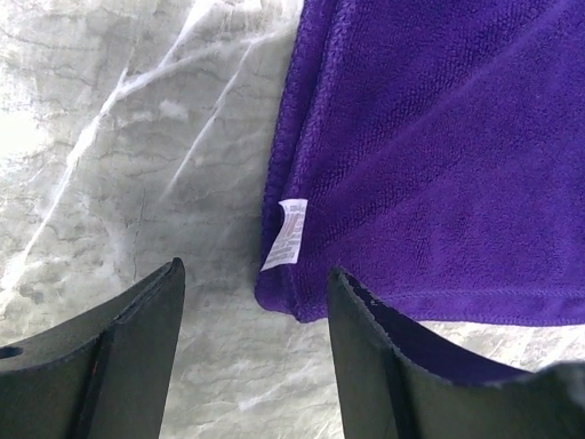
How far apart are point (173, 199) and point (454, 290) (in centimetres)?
13.5

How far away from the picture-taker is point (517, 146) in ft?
0.61

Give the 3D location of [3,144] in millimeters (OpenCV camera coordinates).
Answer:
(-84, -22, 126)

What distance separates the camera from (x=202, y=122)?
0.474 ft

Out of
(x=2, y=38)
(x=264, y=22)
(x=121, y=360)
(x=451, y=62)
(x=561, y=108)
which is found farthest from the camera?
(x=561, y=108)

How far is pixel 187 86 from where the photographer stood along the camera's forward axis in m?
0.14

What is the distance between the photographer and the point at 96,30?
12.3 cm

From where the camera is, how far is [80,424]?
0.07 meters

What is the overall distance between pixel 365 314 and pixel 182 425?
0.14 metres

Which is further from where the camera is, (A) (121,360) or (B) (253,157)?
(B) (253,157)

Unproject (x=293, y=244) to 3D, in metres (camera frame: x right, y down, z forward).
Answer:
(0.000, 0.009, 0.160)

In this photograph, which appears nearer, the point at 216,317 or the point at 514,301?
the point at 216,317

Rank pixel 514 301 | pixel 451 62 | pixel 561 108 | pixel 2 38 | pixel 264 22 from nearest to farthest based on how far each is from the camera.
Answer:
pixel 2 38 < pixel 264 22 < pixel 451 62 < pixel 561 108 < pixel 514 301

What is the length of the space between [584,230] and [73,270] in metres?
0.23

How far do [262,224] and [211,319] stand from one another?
0.04 m

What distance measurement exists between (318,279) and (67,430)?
11.8 centimetres

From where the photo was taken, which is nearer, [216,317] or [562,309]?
[216,317]

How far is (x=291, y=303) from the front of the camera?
175mm

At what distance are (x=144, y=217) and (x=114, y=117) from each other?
0.115 feet

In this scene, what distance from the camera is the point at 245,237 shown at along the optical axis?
0.17 meters

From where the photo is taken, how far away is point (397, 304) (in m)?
0.20

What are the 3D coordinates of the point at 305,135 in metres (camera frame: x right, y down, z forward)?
(0.004, -0.028, 0.151)

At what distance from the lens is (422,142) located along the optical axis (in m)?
0.17
